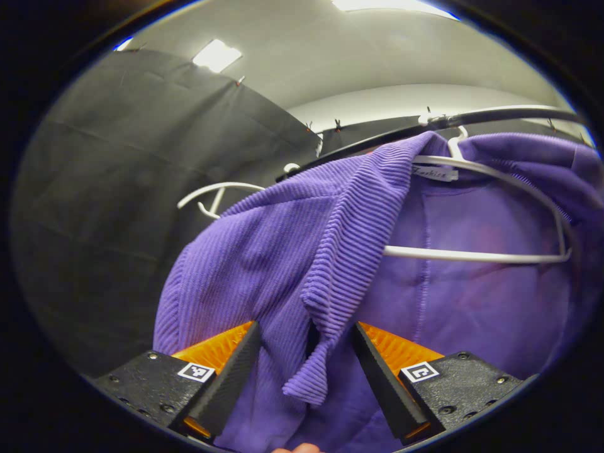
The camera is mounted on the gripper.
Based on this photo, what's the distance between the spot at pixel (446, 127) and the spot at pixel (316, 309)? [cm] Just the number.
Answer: 24.9
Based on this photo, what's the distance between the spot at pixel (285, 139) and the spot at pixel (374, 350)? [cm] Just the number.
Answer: 103.7
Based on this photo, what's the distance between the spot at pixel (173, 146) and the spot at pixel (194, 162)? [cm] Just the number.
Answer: 11.7
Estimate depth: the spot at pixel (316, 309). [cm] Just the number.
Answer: 9.3
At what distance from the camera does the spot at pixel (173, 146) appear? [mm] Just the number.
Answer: 569
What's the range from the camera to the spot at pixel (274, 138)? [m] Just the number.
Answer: 0.888
